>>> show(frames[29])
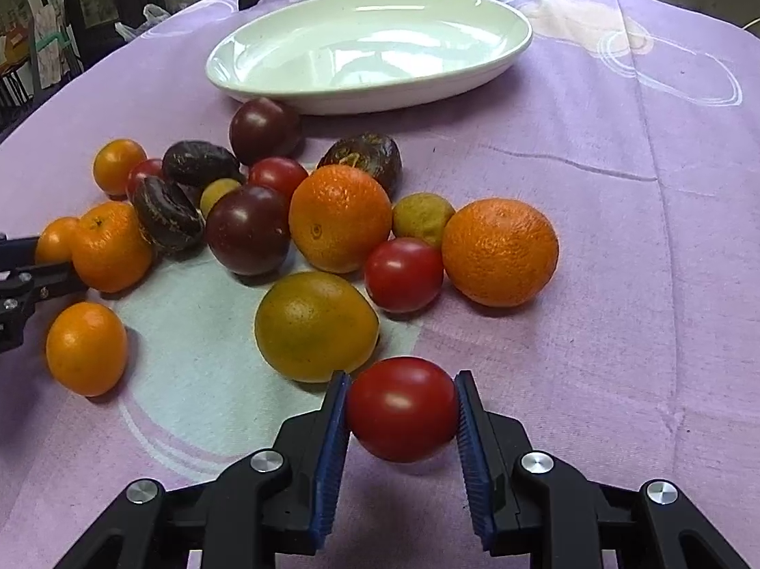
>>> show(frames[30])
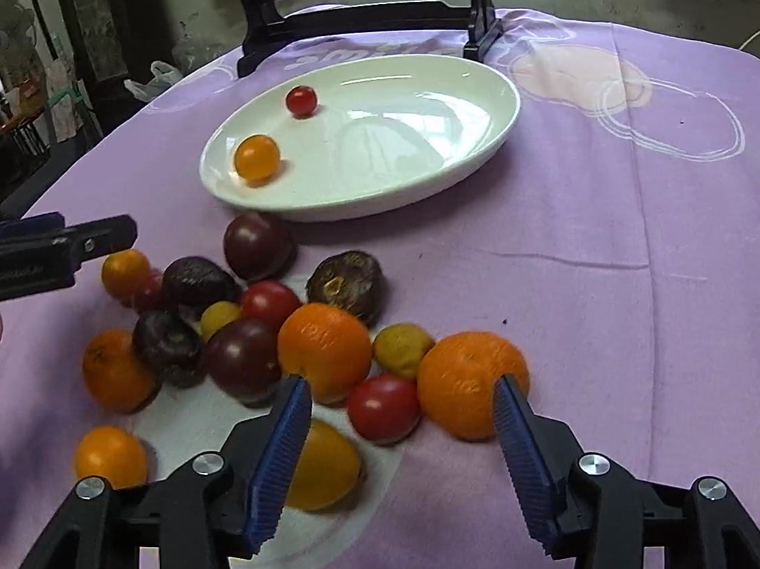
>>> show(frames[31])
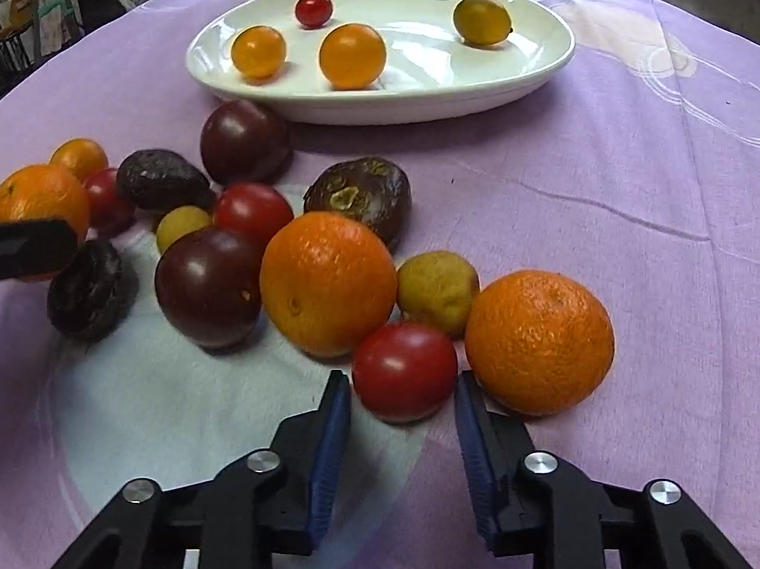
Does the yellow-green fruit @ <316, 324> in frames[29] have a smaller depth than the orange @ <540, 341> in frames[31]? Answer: No
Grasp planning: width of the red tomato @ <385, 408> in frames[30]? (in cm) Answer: 2.9
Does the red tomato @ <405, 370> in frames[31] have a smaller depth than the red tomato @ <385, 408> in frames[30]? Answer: Yes
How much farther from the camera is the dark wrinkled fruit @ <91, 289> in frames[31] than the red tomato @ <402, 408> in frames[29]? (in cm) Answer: 3.0
